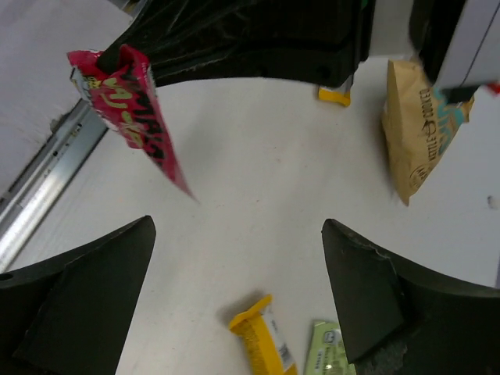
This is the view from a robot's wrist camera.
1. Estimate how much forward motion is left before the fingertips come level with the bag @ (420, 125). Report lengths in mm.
261mm
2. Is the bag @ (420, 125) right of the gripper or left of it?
right
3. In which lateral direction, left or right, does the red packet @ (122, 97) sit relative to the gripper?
left
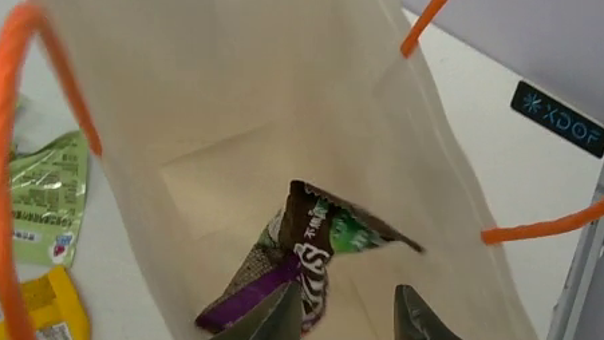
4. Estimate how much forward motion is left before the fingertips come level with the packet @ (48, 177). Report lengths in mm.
192mm
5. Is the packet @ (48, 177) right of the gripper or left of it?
left
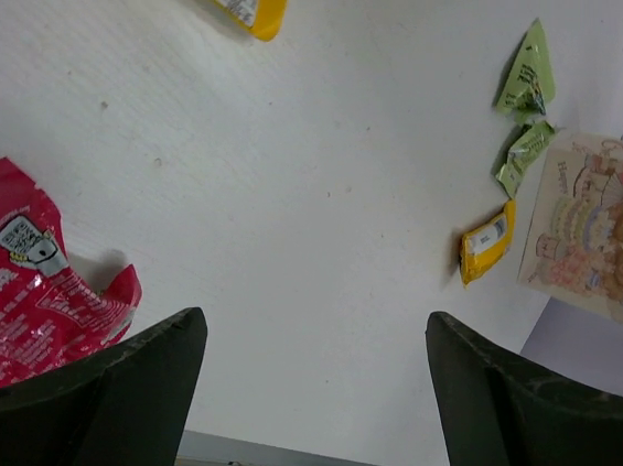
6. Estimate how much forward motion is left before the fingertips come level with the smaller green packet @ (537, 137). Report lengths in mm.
329mm
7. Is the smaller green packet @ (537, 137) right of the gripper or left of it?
right
